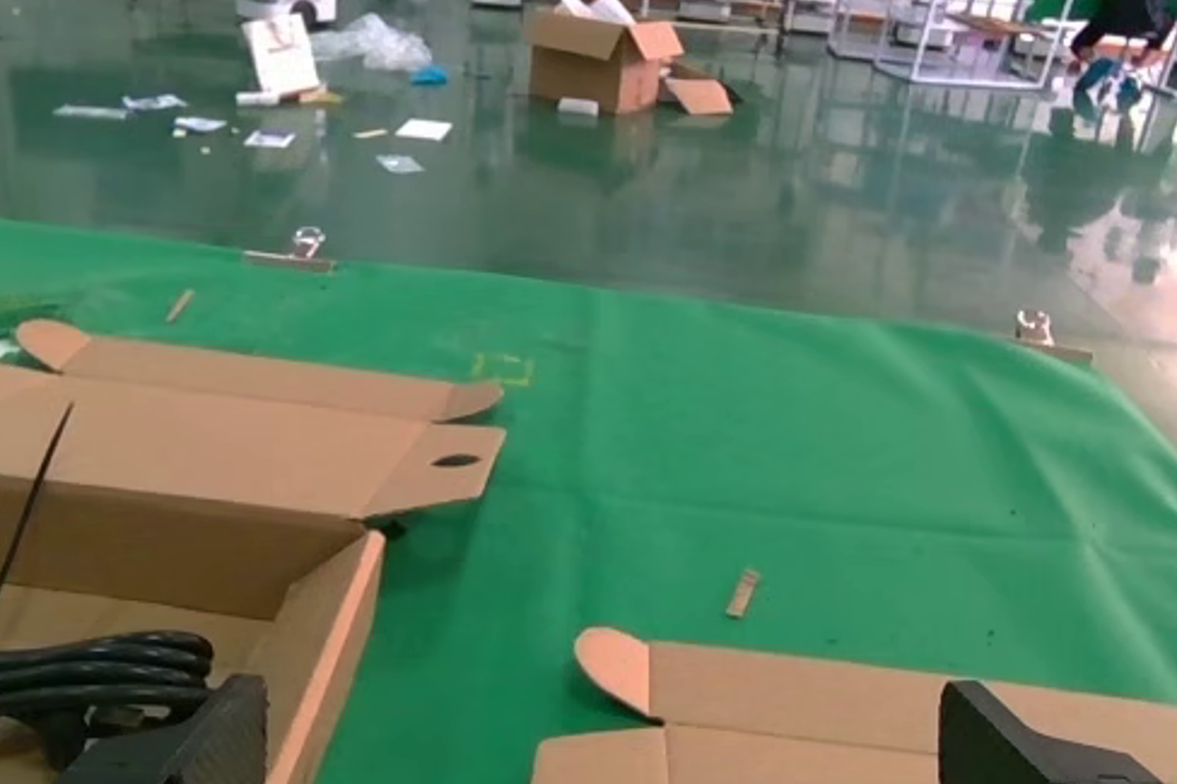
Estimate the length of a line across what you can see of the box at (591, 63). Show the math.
Real size ≈ 55.1 cm
Edge pixels: (531, 58), (658, 70)
Size in the image = √((658 − 531)² + (70 − 58)²) = 128 px
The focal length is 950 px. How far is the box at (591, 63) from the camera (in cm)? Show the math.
Depth = focal length × real size / size in the image = 950 × 55.1 / 128 = 408.9 cm
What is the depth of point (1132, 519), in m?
0.516
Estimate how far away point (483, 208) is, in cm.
309.9
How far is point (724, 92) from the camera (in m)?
4.410
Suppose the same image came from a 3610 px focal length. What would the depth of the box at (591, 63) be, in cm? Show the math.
Depth = focal length × real size / size in the image = 3610 × 55.1 / 128 = 1554.0 cm
